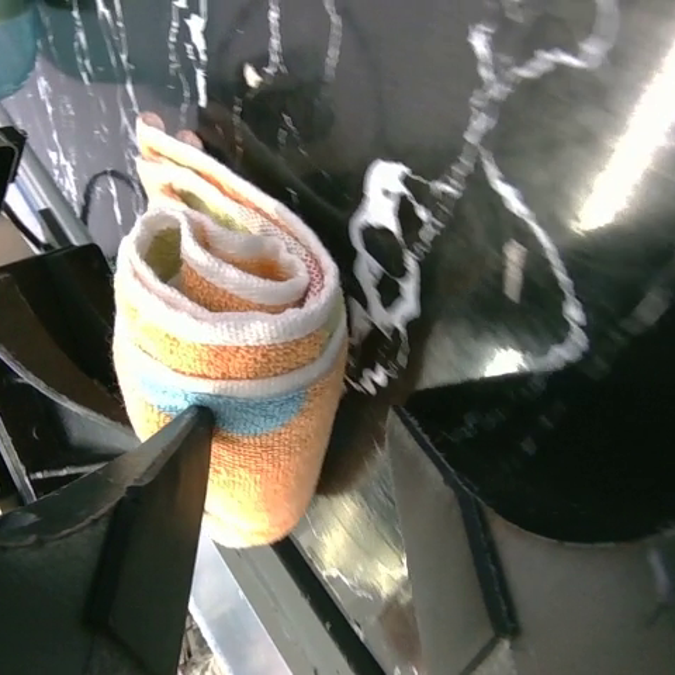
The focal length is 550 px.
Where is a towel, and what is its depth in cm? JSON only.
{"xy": [232, 315], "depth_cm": 12.8}
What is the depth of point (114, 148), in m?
0.269
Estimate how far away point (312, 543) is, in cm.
25.0
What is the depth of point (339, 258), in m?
0.146
